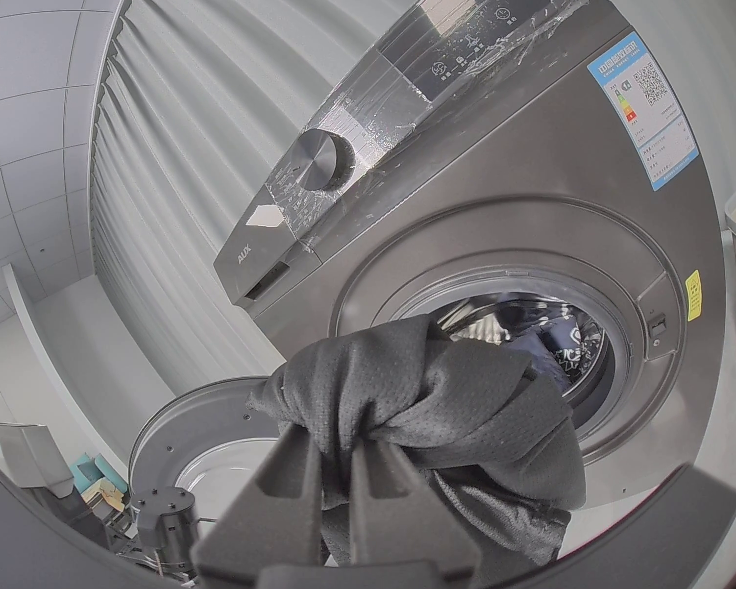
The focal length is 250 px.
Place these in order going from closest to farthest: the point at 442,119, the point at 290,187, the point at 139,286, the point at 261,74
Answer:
the point at 442,119, the point at 290,187, the point at 261,74, the point at 139,286

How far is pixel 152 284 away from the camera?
162.4 centimetres

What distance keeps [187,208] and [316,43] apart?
0.984m

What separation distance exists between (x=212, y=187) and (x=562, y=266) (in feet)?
3.902

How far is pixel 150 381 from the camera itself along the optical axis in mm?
2793

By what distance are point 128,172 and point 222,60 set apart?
1.171 m

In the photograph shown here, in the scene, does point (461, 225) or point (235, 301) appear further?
point (235, 301)

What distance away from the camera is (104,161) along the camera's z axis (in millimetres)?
1211

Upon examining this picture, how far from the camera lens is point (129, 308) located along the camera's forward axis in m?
2.265

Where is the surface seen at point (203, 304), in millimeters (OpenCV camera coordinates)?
(-1012, 79, 1375)

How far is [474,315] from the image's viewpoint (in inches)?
23.48

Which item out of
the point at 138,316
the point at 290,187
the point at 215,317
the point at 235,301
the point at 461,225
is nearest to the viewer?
the point at 461,225

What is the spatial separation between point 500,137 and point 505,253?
0.101 m

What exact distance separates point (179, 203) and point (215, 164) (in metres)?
0.408

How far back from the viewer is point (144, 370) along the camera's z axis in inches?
109.13

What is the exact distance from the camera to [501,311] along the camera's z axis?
1.924 feet

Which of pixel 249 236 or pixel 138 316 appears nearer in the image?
pixel 249 236

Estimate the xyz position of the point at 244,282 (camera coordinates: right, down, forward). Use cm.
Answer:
(-18.3, -1.5, 34.9)

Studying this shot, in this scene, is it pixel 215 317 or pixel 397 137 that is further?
pixel 215 317

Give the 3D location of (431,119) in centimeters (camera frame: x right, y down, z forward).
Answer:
(5.4, -13.3, 16.9)

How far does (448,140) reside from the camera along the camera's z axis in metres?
0.177

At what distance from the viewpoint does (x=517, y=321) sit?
0.583m

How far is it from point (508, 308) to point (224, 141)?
3.687 ft
